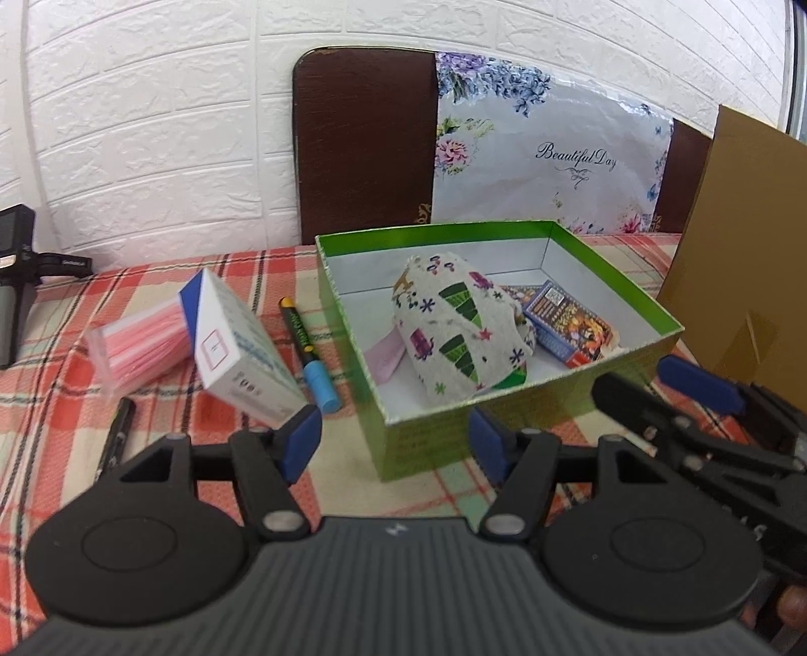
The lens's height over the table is 0.217 m.
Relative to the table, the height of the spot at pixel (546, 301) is 0.043 m.
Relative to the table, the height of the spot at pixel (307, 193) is 0.065 m.
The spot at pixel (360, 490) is 0.000 m above the table.
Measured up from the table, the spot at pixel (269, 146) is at 0.126 m.
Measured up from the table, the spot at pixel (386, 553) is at 0.156 m.
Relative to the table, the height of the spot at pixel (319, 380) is 0.015 m.
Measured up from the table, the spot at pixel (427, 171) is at 0.093 m.
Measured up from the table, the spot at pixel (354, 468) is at 0.000 m.
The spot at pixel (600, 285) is 0.046 m above the table.
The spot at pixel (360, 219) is 0.028 m above the table.
